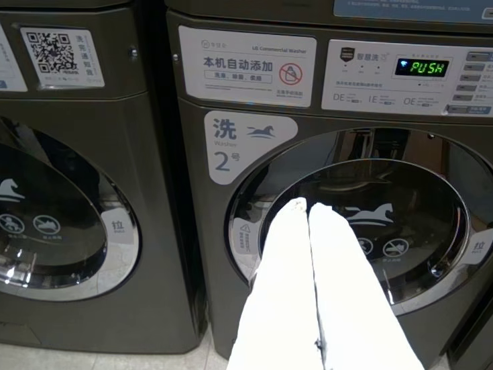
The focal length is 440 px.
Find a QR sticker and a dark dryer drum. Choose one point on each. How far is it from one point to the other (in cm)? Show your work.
QR sticker: at (62, 52), depth: about 63.4 cm
Dark dryer drum: at (3, 156), depth: about 79.6 cm
Gap in the image plane: about 21.7 cm
Depth gap = 79.6 - 63.4 = 16.2 cm
Distance = sqrt(gap in the image plane^2 + depth gap^2) = sqrt(21.7^2 + 16.2^2) = 27.1 cm
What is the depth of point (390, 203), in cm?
82.2
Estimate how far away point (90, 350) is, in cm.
130.9
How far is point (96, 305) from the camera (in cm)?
112.5
